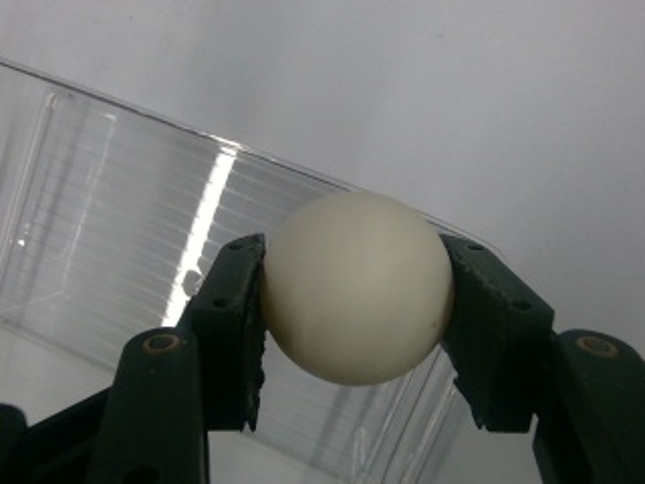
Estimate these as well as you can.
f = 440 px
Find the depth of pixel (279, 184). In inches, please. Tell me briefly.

In this image, the depth of pixel (279, 184) is roughly 9.3 in.

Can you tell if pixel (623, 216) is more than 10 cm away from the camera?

yes

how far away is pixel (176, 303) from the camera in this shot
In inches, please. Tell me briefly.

From the lens, pixel (176, 303) is about 9.9 in away.

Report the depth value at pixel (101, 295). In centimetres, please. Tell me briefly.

Pixel (101, 295) sits 25.6 cm from the camera.

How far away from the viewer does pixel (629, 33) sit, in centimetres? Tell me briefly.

The range from the camera to pixel (629, 33) is 21.0 cm.

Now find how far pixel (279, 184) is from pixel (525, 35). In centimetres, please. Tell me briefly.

The 3D distance between pixel (525, 35) and pixel (279, 184) comes to 14.3 cm.

